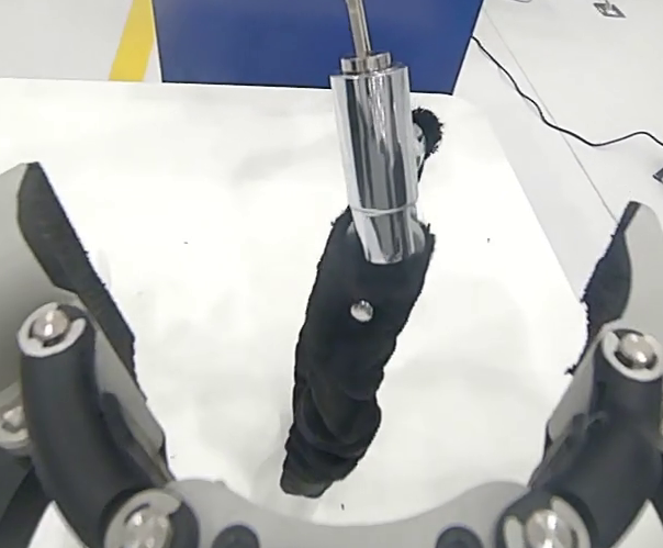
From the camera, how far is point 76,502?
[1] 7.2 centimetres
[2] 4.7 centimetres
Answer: 1
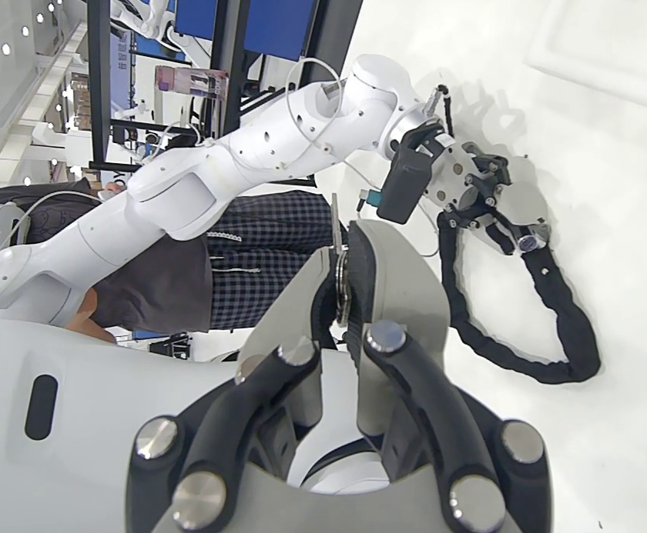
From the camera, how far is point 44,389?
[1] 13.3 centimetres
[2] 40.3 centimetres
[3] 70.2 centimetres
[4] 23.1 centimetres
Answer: 2
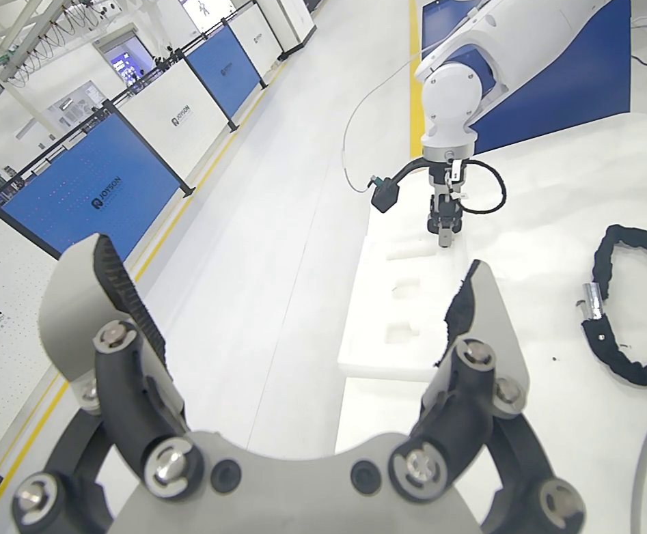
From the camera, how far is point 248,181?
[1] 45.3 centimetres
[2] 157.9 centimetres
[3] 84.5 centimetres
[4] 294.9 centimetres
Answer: 4
